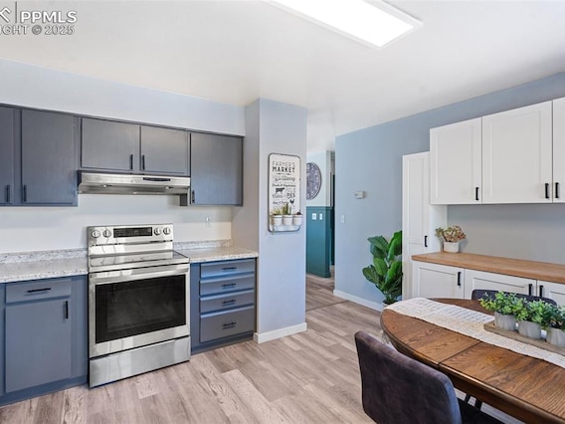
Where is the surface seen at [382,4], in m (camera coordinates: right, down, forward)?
(0.55, -1.15, 1.69)

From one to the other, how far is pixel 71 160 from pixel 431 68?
3.09 m

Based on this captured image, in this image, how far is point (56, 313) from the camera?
2.18 m

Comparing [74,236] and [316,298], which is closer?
[74,236]

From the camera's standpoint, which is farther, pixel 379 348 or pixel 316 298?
pixel 316 298

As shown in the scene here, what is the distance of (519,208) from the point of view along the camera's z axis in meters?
2.94

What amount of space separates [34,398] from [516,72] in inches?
181

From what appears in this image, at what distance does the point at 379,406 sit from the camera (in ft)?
4.21

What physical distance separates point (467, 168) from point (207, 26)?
2647mm

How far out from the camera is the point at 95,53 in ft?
7.19

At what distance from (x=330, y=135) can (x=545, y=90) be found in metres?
2.62

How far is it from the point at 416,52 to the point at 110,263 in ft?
9.44

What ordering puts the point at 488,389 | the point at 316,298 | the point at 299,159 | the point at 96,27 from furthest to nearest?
1. the point at 316,298
2. the point at 299,159
3. the point at 96,27
4. the point at 488,389

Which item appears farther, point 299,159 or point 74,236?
point 299,159

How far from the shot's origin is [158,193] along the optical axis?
3.07 meters

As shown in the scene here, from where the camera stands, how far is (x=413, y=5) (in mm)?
1724

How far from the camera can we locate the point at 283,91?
296 cm

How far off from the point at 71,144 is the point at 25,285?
3.81 ft

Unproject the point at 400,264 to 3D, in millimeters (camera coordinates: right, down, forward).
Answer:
(1406, 625, 3672)

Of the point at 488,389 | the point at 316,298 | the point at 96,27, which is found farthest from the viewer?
the point at 316,298

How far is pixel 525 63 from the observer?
97.1 inches

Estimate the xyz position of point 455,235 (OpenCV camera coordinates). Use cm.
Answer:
(183, 25, 328)

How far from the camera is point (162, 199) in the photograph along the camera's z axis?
3192mm
